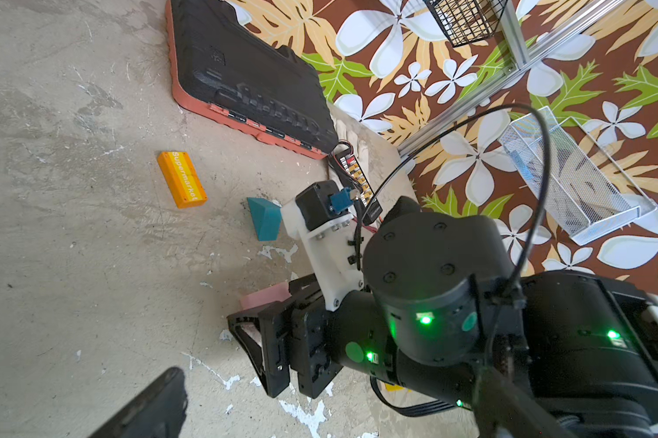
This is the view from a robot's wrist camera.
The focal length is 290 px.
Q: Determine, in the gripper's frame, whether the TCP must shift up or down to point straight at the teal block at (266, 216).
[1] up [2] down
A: [2] down
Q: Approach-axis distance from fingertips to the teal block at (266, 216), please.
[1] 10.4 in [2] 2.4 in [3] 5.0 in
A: [1] 10.4 in
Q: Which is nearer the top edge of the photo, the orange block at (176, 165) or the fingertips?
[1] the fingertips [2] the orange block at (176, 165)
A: [2] the orange block at (176, 165)
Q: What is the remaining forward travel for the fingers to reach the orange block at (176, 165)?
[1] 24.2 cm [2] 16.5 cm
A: [1] 24.2 cm
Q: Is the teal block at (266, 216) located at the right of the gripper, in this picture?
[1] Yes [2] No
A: [2] No
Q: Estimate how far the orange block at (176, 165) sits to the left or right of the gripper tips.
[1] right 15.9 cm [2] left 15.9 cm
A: [2] left 15.9 cm
